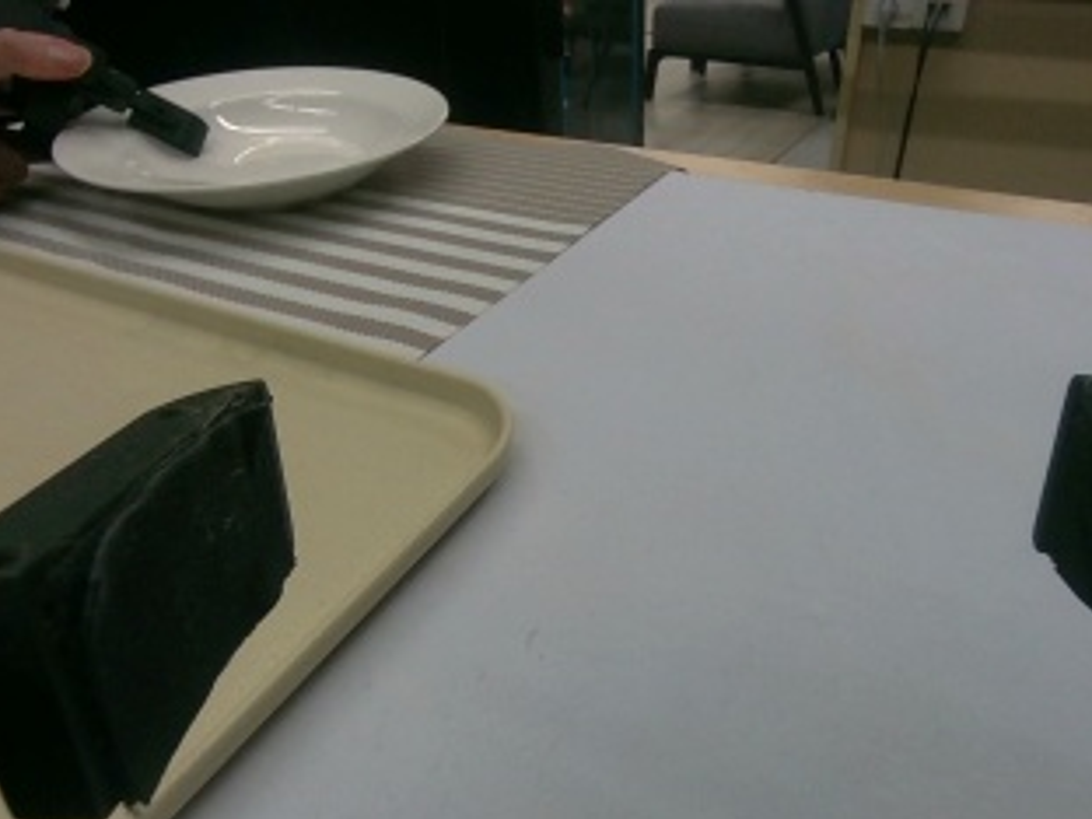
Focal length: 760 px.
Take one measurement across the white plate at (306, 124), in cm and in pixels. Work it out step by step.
Physical span: about 20.1 cm
Edge pixels: (53, 153), (434, 126)
Apparent span = sqrt((434 - 53)^2 + (153 - 126)^2) = 382 px
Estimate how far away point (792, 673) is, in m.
0.175
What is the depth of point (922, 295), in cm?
32.5
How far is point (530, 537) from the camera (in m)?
0.214
